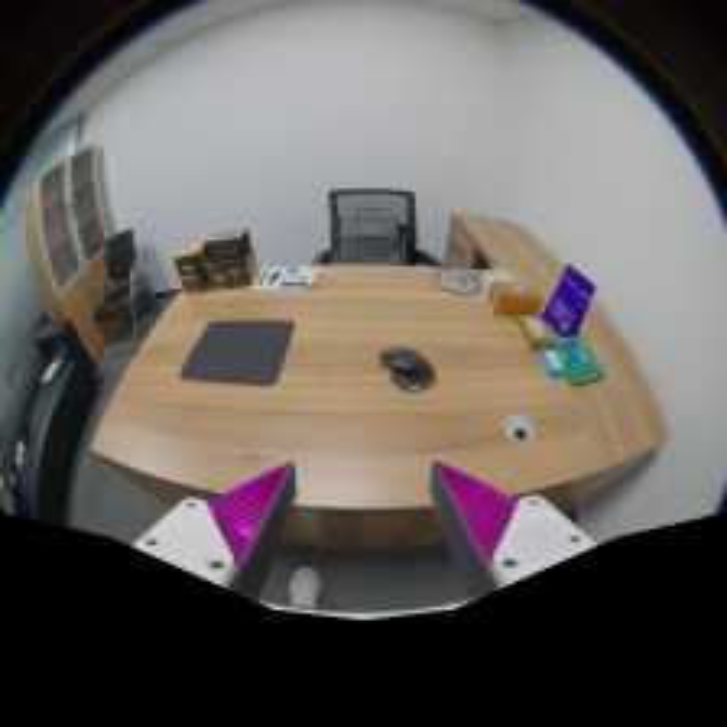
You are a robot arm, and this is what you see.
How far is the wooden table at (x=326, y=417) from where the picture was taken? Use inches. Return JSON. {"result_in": 20.1}
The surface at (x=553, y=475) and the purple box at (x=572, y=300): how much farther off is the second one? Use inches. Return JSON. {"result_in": 8.4}
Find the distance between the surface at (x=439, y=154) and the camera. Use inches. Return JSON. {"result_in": 56.8}
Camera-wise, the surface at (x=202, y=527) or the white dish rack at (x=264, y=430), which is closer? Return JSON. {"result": null}
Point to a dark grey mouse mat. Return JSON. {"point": [241, 352]}
